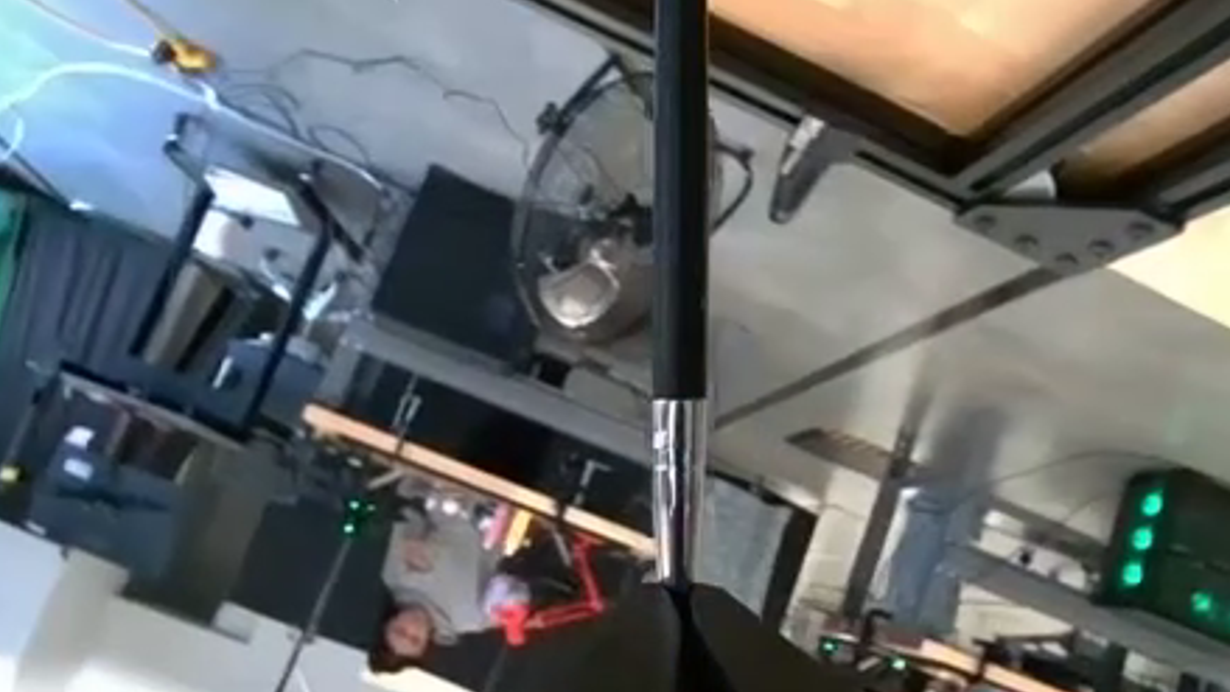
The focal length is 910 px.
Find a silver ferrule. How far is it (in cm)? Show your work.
Location: (676, 418)
Opposite edges: (679, 402), (679, 584)
Size in the image = 584 - 402 = 182 px
Real size ≈ 2.1 cm
Distance = focal length · real size / size in the image = 910 · 2.1 / 182 = 10.5 cm
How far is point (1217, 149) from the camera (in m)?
0.302
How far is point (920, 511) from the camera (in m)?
3.549
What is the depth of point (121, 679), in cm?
450.2
